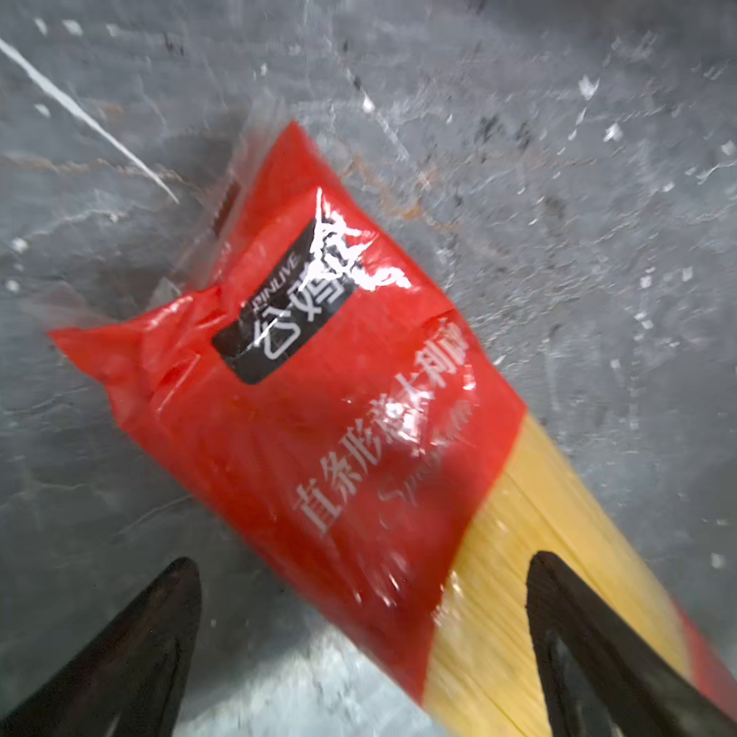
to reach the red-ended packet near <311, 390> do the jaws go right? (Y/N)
N
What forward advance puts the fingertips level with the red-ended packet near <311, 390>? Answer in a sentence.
The approach-axis offset between the TCP and the red-ended packet near <311, 390> is 0.8 in.
